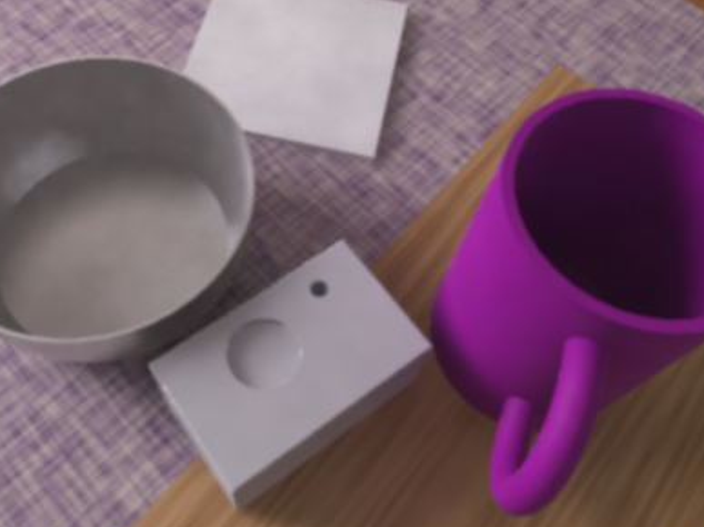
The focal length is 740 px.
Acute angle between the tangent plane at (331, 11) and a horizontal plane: 0°
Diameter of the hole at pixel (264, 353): 2.2 cm
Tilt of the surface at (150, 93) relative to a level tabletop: 82°
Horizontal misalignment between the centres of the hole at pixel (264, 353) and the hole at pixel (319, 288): 2.6 cm
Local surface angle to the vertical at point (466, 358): 0°
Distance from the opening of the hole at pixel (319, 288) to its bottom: 1.1 cm
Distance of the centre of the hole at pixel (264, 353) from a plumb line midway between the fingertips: 6.3 cm
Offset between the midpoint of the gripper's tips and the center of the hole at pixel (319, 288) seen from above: 8.6 cm
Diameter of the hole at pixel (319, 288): 0.6 cm
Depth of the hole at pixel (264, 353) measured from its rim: 0.3 cm
